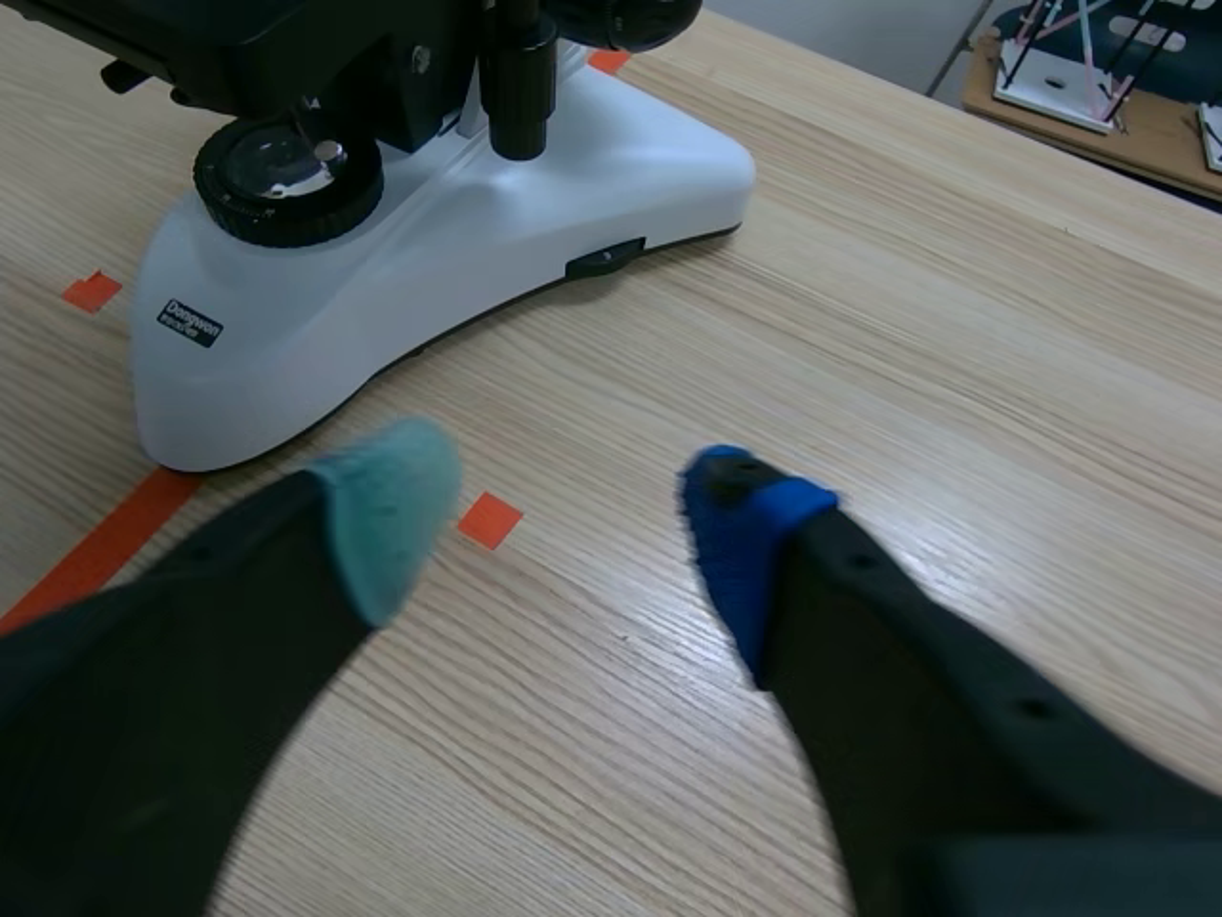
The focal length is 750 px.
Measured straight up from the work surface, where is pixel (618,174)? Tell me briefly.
Its height is 49 millimetres.
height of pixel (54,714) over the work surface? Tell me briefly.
It's 217 millimetres up.
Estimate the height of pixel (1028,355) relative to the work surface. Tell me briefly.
It's 0 millimetres up.
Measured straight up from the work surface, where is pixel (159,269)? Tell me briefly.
It's 60 millimetres up.
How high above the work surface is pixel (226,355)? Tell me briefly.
Its height is 55 millimetres.
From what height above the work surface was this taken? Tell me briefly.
The camera is at 276 millimetres.
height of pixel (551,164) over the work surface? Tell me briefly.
It's 57 millimetres up.
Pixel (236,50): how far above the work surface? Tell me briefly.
Its height is 180 millimetres.
